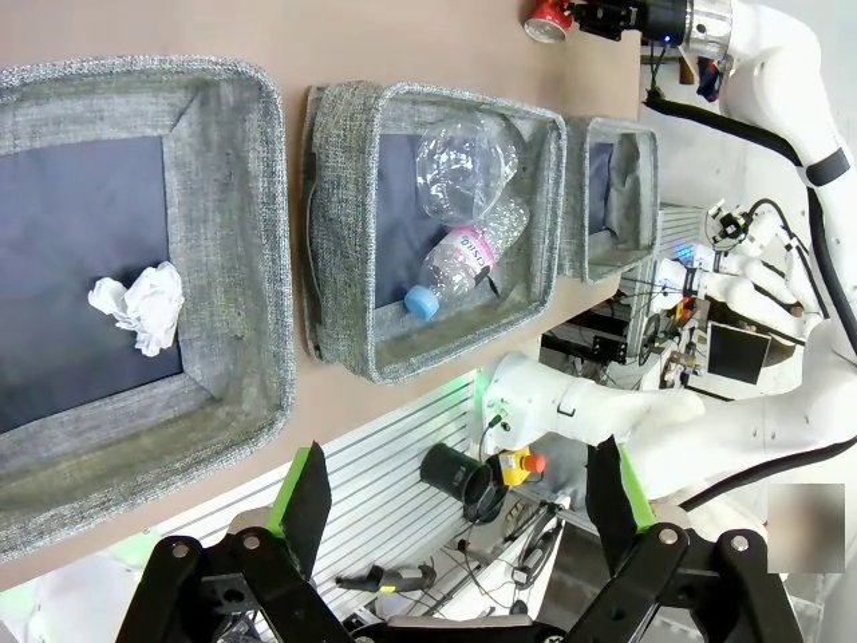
The bottle at (462, 260) — how wide is it in reality?
=> Approx. 5.3 cm
Range to the bottle at (462, 260)?
=> Approx. 45.2 cm
